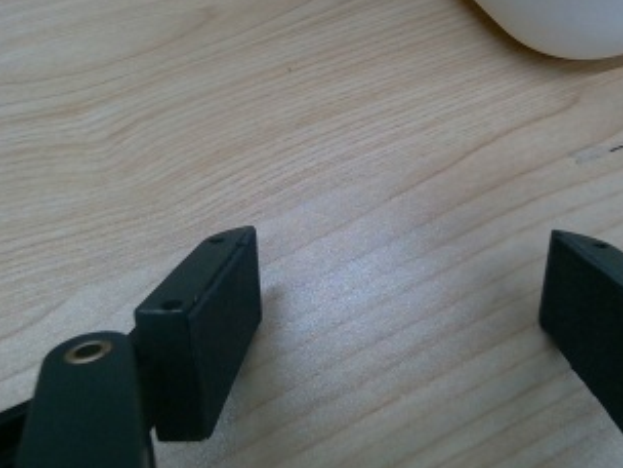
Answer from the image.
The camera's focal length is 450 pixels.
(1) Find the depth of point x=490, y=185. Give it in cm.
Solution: 12.2
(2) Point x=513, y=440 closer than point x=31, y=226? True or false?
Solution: true
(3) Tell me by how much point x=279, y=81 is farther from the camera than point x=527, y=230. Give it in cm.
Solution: 3.4
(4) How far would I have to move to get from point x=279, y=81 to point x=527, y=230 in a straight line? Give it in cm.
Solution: 9.0
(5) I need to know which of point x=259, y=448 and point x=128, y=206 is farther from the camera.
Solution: point x=128, y=206
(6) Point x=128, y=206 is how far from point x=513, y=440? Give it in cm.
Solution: 11.3
